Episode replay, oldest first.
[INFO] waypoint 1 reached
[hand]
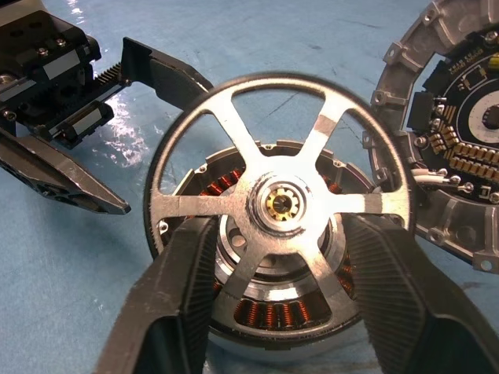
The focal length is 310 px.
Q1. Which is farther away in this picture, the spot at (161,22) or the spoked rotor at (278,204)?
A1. spot at (161,22)

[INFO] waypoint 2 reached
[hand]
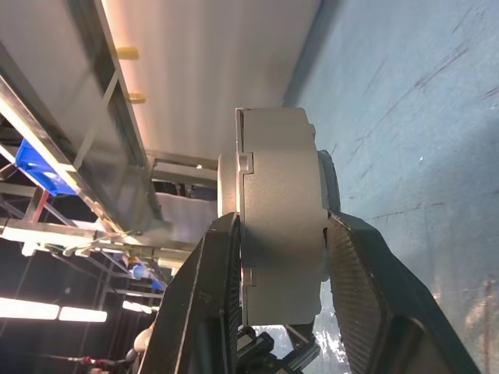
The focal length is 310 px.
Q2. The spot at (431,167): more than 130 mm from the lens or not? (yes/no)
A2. yes

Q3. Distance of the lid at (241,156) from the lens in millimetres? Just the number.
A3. 103

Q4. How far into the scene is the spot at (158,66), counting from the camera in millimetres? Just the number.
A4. 779

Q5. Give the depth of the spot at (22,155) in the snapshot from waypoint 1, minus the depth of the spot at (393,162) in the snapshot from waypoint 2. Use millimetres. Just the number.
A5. -125

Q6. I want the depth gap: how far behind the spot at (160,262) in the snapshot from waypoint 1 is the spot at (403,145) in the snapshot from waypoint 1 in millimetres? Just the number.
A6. 51

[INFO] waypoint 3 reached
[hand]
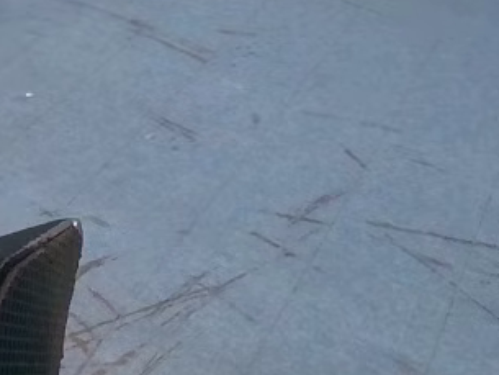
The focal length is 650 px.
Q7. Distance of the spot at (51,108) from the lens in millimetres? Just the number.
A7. 239

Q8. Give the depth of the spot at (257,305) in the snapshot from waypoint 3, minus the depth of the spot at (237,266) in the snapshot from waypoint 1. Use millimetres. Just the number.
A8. 86

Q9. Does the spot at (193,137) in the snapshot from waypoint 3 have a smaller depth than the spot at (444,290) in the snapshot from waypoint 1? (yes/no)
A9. no

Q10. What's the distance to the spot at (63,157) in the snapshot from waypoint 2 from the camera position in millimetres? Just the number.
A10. 482

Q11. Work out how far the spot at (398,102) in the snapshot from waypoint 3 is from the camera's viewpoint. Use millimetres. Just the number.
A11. 237

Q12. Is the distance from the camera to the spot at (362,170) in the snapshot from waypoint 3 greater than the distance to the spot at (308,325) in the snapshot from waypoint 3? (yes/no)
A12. yes

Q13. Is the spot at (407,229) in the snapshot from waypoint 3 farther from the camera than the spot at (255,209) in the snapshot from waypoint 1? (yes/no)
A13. yes

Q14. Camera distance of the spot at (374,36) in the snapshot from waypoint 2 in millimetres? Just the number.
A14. 328

